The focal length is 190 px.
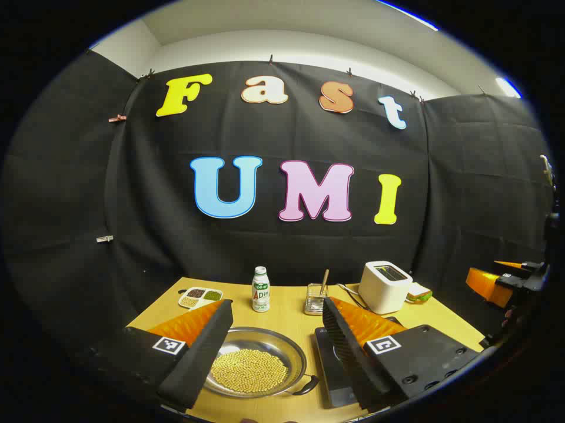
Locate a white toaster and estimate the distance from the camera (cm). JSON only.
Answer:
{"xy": [384, 285], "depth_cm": 53.9}

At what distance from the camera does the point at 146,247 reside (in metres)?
0.756

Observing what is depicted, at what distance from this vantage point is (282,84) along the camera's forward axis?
0.795 metres

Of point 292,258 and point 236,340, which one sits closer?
point 236,340

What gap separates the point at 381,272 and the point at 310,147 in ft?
2.329

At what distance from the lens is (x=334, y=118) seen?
2.767 ft

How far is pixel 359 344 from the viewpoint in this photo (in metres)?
0.073

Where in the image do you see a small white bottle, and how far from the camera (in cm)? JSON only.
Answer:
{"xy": [261, 289], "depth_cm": 60.0}

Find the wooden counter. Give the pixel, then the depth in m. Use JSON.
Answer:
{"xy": [289, 311], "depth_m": 0.624}

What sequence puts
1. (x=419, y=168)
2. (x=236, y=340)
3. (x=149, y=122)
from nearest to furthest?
1. (x=236, y=340)
2. (x=149, y=122)
3. (x=419, y=168)

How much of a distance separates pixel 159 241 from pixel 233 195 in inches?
18.35

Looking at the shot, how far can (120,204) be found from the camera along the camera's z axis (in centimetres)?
69.2

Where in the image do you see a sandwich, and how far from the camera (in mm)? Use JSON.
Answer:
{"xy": [418, 292], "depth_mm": 581}

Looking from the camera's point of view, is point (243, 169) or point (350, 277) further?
point (350, 277)

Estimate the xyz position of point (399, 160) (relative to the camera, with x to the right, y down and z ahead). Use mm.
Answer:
(676, -340, 902)

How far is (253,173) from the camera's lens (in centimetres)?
84.7

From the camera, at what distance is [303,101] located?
812 millimetres

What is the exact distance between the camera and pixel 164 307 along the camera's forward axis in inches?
20.72

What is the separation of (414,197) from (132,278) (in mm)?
1681

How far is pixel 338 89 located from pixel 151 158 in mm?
1091

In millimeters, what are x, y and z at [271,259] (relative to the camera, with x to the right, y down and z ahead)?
(-56, 271, 896)
